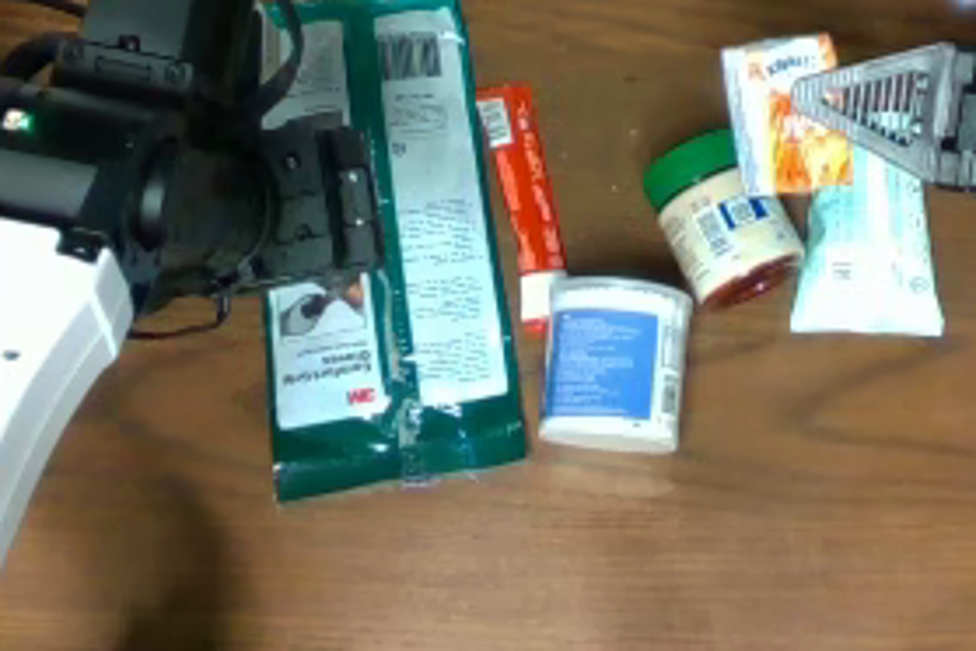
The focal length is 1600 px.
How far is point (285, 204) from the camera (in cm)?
68.6
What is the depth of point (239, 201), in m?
0.64
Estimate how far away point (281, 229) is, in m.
0.68
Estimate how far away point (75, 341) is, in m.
0.49
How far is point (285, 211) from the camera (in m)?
0.69
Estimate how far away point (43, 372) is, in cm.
47.8
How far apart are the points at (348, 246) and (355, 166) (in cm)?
4.0
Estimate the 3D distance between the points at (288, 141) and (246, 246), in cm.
5.6
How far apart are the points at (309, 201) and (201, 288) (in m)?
0.06
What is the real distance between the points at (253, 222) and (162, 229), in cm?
12.9
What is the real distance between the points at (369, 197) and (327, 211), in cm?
2.5
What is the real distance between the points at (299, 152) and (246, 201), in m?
0.05
